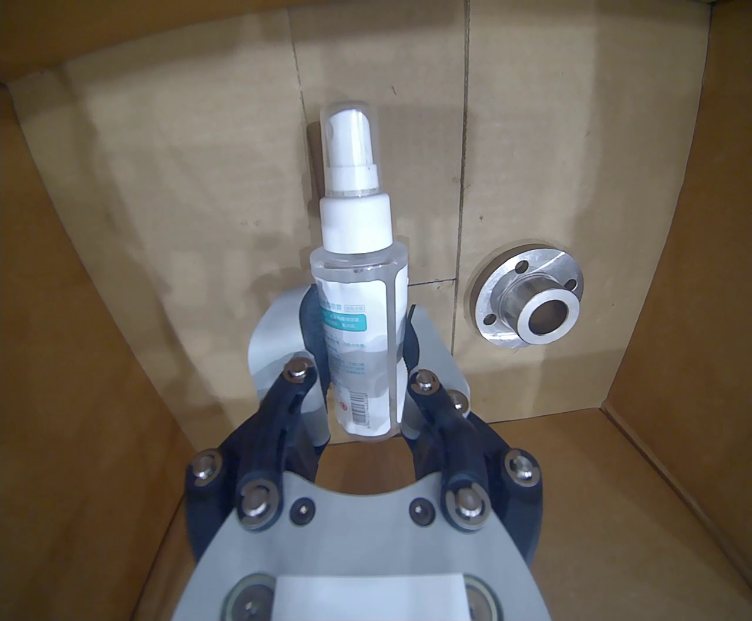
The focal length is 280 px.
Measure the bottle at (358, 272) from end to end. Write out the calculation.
Actual size ≈ 13.8 cm
Opposite edges: (358, 102), (358, 438)
Size in the image = 438 − 102 = 336 px
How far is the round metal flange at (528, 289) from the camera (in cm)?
15.0
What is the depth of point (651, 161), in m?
0.128
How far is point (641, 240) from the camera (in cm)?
14.8
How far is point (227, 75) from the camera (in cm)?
10.6
